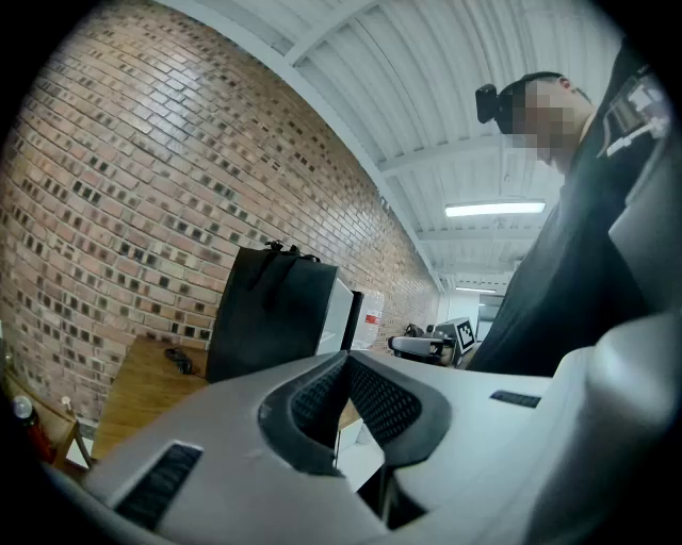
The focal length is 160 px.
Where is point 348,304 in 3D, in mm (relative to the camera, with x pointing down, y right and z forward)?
(169, 30, 770)

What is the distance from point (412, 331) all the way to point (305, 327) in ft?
8.715

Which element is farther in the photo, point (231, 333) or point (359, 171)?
point (359, 171)

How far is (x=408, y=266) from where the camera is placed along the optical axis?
2.507 meters

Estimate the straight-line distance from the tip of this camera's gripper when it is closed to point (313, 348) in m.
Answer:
0.302

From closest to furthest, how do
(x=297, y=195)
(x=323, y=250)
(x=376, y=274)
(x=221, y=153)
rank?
(x=221, y=153), (x=297, y=195), (x=323, y=250), (x=376, y=274)

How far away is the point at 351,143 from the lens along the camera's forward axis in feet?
4.237

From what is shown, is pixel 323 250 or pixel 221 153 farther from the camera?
pixel 323 250

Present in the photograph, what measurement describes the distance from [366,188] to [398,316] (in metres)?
1.829

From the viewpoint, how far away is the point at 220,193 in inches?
24.99

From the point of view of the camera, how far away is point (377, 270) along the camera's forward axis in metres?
1.765

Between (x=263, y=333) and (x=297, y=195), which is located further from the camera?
(x=297, y=195)

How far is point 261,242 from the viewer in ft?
2.712

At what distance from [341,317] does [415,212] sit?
246.6cm

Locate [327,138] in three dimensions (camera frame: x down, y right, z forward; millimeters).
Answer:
(-1089, -125, 1102)

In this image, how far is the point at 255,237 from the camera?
79.7 cm

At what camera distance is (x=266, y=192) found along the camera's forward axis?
816mm

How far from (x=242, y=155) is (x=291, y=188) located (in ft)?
1.149

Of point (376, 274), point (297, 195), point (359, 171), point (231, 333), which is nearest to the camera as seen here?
point (231, 333)

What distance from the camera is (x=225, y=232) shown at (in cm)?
68.0

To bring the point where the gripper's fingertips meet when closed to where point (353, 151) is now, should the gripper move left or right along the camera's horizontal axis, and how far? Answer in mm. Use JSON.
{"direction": "right", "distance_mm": 93}

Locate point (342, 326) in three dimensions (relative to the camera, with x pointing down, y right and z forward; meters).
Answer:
(0.269, -0.001, 0.744)

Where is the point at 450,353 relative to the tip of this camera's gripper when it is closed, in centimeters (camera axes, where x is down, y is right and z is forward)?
(12.0, 21.4, 16.3)

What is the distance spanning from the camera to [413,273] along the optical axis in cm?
274.3

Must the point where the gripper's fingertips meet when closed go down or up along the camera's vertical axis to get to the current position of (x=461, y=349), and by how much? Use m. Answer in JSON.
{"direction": "down", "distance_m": 0.110}

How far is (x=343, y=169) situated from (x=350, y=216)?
42.4 centimetres

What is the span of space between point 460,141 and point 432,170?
20.55 inches
